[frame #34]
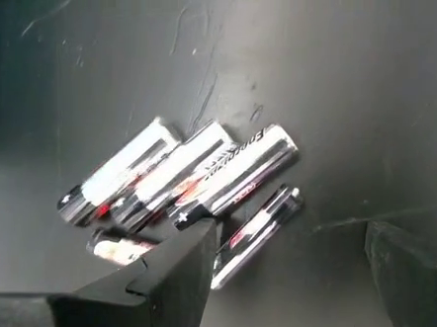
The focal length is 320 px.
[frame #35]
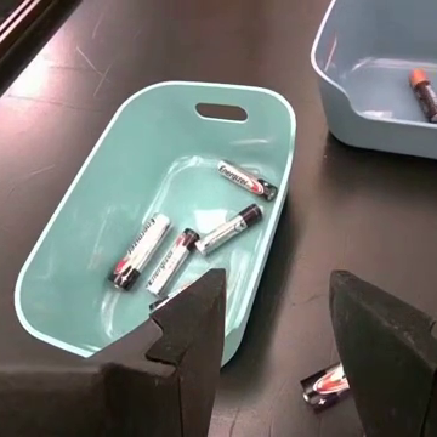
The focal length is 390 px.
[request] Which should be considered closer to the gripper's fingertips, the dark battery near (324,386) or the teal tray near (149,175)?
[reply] dark battery
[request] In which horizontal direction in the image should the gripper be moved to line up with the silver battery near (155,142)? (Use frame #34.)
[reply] left
